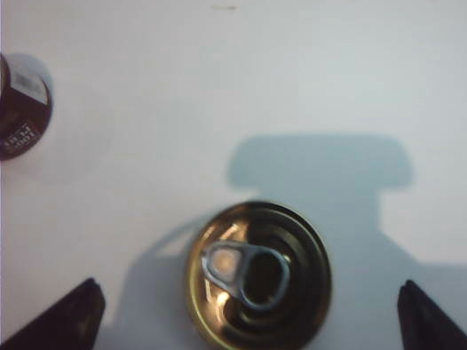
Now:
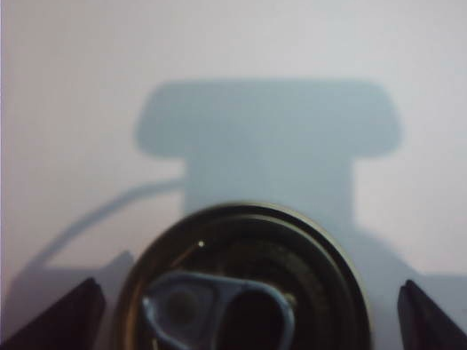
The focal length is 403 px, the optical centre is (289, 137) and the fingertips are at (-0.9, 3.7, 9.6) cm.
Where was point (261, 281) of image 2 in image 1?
[270, 247]
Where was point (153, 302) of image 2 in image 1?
[207, 257]
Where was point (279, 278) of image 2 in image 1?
[281, 247]
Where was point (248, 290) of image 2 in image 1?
[261, 252]
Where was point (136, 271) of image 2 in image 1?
[199, 238]
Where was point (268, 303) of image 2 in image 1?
[274, 260]
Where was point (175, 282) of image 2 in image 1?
[220, 246]
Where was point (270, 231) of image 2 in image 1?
[274, 218]
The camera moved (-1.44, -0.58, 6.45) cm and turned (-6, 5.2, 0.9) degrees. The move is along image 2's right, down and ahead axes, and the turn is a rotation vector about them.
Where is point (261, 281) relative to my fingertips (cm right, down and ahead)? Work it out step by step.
Match in image 1: (270, 247)
Lens distortion: small
With the camera's turn undone = (270, 247) rotated by (6, -5.2, -0.9) degrees = (235, 204)
Parallax in y = 204 - 281 = -77 px
Pixels from centre = 204 - 137 = 67 px
Depth = (focal length * move down - pixels from centre * move ahead) / parallax = (403 * (-0.58) - 67 * 6.45) / (-77) = (-233.74 - 432.15) / (-77) = -665.89 / (-77) = 8.6 cm
Right of the camera = (x - centre x) * depth / focal length = (261 - 289) * 8.6 / 403 = -0.6 cm
Down from the camera = (y - centre y) * depth / focal length = (281 - 137) * 8.6 / 403 = 3.1 cm
From the fingertips = (right, down, depth) - fingertips = (-0.6, 3.1, 8.6) - (-0.9, 3.7, 9.6) = (0.3, -0.6, -1.0) cm
Between the fingers? maybe
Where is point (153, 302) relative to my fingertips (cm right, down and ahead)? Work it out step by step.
Match in image 1: (207, 257)
Lens distortion: small
With the camera's turn undone = (207, 257) rotated by (6, -5.2, -0.9) degrees = (172, 216)
Parallax in y = 216 - 302 = -86 px
Pixels from centre = 216 - 137 = 79 px
Depth = (focal length * move down - pixels from centre * move ahead) / parallax = (403 * (-0.58) - 79 * 6.45) / (-86) = (-233.74 - 509.55) / (-86) = -743.29 / (-86) = 8.6 cm
Right of the camera = (x - centre x) * depth / focal length = (153 - 289) * 8.6 / 403 = -2.9 cm
Down from the camera = (y - centre y) * depth / focal length = (302 - 137) * 8.6 / 403 = 3.5 cm
From the fingertips = (right, down, depth) - fingertips = (-2.9, 3.5, 8.6) - (-0.9, 3.7, 9.6) = (-2.0, -0.2, -1.0) cm
Between the fingers? yes
